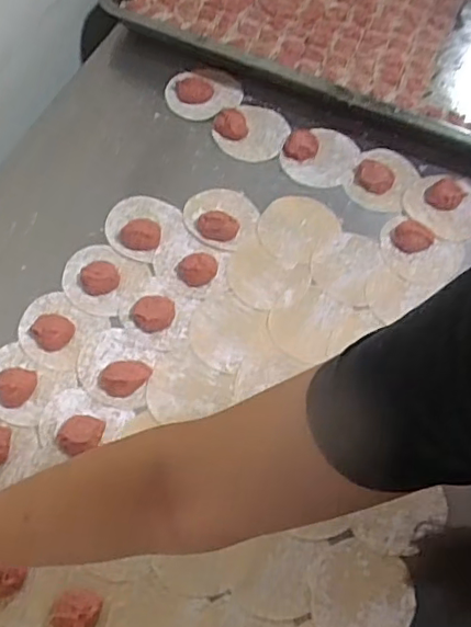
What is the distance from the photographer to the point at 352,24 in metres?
0.733

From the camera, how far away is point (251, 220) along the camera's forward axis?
0.648 metres

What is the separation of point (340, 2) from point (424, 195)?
26.1 centimetres

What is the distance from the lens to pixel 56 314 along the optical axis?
1.961 ft

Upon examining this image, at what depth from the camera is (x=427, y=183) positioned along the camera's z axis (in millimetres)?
682

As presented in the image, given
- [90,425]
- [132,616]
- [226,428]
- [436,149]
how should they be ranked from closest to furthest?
[226,428] < [132,616] < [90,425] < [436,149]

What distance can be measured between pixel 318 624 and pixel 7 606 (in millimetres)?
241

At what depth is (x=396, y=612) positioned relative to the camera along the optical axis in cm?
49.4

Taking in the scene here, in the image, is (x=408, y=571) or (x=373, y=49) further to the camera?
(x=373, y=49)

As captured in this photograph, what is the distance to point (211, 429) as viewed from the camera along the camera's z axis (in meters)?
0.340

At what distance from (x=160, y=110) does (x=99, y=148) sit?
0.096 metres

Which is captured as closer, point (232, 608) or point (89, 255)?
point (232, 608)

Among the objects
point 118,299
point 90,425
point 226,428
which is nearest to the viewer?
point 226,428

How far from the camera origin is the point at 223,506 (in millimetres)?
326

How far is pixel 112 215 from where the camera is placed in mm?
653

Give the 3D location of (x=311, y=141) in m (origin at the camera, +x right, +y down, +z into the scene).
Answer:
(0.082, -0.187, 0.694)

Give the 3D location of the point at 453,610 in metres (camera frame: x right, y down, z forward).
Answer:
(0.170, 0.231, 0.493)

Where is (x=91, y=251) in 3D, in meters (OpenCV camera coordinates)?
(-0.143, -0.062, 0.629)

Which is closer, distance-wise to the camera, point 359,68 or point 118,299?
point 118,299

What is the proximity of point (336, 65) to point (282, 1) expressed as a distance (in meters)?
0.114

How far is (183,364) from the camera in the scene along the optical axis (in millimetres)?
581

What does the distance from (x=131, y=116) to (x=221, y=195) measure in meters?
0.146

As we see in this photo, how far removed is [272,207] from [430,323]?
16.32 inches
